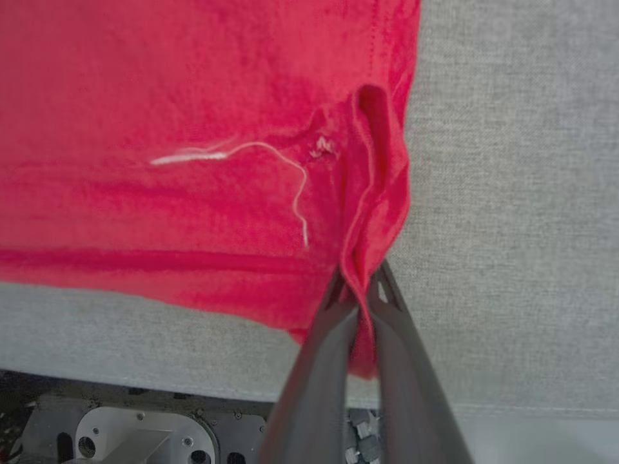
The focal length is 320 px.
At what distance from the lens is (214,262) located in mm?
125

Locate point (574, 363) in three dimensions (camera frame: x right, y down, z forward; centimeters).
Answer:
(10.6, 5.3, 11.3)

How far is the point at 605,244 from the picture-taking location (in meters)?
0.103

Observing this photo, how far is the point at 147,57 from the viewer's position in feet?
0.388

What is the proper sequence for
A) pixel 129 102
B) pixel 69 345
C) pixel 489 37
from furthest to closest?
pixel 69 345 > pixel 129 102 > pixel 489 37

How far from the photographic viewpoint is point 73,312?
14.8 cm

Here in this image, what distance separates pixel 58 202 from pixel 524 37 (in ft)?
0.607

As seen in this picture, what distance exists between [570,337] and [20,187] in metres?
0.227

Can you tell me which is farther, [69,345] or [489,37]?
[69,345]

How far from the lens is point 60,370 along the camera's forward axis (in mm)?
153

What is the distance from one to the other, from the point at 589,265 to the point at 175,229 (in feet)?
0.515

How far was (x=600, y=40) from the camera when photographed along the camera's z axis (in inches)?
3.76

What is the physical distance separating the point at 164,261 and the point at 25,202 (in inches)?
2.49

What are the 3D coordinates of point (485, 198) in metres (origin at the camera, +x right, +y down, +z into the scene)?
(0.064, -0.012, 0.108)

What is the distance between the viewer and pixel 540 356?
115 millimetres

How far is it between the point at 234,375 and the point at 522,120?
0.494 ft

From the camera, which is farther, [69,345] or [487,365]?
[69,345]

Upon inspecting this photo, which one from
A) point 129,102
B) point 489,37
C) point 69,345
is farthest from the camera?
point 69,345

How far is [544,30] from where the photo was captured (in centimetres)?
9.8

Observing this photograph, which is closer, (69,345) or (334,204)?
(334,204)

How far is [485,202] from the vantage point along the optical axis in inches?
4.26

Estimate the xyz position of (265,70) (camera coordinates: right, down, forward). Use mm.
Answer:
(-15, -56, 111)

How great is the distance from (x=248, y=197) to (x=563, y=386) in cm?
14.6
